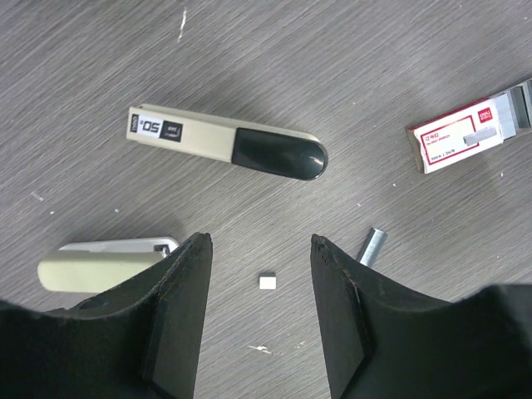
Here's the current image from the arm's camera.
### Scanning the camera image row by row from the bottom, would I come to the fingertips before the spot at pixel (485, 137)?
Yes

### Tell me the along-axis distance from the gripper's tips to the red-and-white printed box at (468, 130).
Around 12.6 centimeters

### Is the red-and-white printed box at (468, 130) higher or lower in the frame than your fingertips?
Higher

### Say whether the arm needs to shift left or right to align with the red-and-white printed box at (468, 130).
Right

